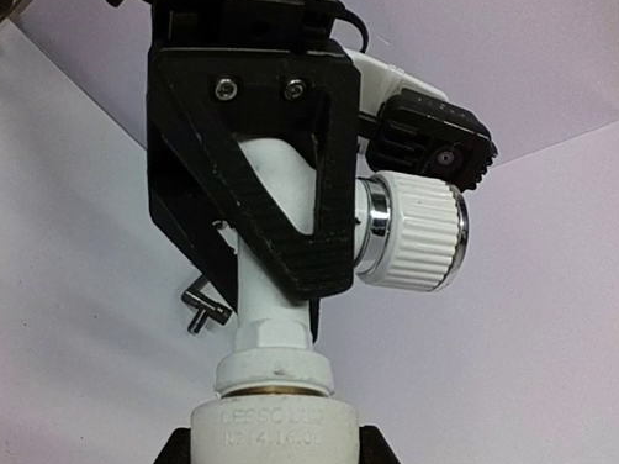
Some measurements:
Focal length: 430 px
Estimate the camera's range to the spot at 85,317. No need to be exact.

Roughly 48 centimetres from the viewpoint.

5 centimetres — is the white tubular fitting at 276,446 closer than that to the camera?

Nope.

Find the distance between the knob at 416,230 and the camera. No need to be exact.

Approximately 12 centimetres.

